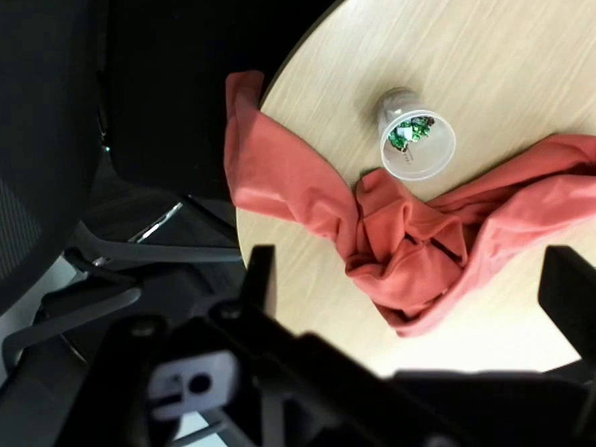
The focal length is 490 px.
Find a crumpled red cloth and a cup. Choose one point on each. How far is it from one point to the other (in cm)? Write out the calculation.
Crumpled red cloth: pixel (391, 263), depth ≈ 71.4 cm
Cup: pixel (428, 156), depth ≈ 66.3 cm
Gap in the image plane ≈ 15.6 cm
Depth gap = 71.4 − 66.3 = 5.1 cm
Total distance = √(gap in the image plane² + depth gap²) = √(15.6² + 5.1²) = 16.4 cm
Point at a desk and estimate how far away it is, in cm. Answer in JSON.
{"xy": [538, 65], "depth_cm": 67.7}
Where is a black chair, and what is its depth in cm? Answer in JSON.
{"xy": [17, 140], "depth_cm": 65.9}
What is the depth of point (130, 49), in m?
0.869
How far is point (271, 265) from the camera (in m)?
0.140
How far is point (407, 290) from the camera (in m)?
0.729
